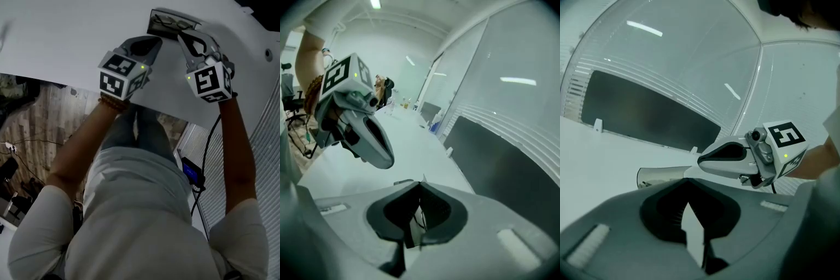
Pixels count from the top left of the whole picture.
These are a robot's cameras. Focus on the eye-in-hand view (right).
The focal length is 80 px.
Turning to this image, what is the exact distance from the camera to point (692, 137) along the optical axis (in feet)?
1.595

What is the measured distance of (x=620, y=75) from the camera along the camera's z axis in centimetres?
19.9

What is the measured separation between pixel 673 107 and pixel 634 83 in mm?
199

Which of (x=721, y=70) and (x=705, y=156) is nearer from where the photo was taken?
(x=705, y=156)

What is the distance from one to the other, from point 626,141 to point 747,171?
42.2cm

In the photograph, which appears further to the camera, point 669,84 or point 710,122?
point 710,122

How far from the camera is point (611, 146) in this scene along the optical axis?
0.637 feet

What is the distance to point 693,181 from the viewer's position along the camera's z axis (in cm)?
9.7

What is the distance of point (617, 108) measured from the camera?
22.2 centimetres

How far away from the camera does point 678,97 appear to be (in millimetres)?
392

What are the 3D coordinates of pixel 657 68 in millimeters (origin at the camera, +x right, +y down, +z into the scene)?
(-188, -338, 276)

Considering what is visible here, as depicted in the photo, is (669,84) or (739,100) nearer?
(669,84)

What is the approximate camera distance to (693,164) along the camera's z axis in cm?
40.2

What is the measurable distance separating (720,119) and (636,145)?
0.585 m

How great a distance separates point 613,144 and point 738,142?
1.313ft

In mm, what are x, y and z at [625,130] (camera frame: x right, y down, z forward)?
(-320, -42, 271)

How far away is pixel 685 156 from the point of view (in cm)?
44.4
